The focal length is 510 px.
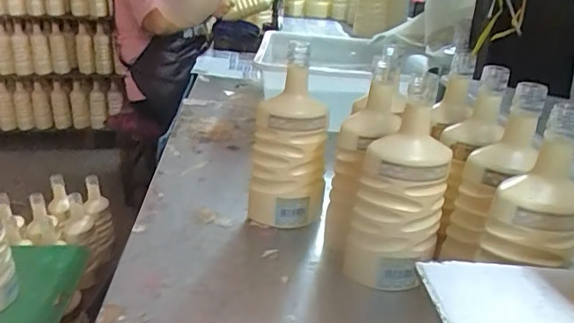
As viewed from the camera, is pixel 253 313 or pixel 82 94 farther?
pixel 82 94

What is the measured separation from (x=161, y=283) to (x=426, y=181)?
32.4 cm

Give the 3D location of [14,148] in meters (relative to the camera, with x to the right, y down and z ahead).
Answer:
(-1.172, -0.057, 2.171)

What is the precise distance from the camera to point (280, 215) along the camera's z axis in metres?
0.723

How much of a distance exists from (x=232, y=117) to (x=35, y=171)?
1.239m

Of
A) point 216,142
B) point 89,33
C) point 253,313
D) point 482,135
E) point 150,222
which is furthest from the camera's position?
point 89,33

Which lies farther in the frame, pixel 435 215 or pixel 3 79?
pixel 3 79

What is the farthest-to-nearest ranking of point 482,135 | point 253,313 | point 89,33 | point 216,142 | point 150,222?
point 89,33 > point 216,142 > point 150,222 > point 482,135 > point 253,313

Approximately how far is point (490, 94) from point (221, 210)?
41.3 cm

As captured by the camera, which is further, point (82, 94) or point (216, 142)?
point (82, 94)

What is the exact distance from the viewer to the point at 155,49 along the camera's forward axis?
59.74 inches

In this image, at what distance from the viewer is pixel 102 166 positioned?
2014 millimetres

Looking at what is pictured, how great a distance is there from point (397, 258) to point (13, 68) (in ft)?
6.577

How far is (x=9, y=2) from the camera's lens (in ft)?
6.107

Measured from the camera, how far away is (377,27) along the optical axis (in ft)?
4.155

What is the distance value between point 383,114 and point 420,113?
53 mm

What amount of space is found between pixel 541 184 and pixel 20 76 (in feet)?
7.021

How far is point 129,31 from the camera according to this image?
151.4cm

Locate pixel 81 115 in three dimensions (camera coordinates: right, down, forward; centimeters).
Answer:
(-90.7, -20.2, 223.1)

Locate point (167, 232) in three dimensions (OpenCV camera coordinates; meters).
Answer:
(-0.164, 0.098, 0.694)

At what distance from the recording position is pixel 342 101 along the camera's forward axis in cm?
109.4

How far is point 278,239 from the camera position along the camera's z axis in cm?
69.9

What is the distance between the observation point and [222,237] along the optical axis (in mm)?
693
